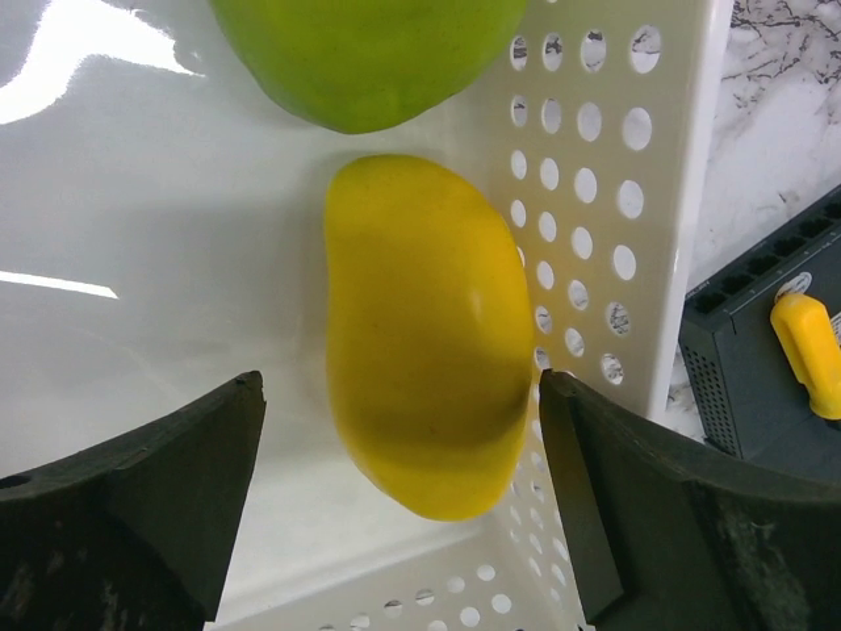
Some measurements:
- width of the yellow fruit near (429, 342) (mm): 59
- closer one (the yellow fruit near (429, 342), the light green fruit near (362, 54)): light green fruit
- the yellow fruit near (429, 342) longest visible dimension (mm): 108
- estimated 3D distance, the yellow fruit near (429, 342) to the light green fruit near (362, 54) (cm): 6.9
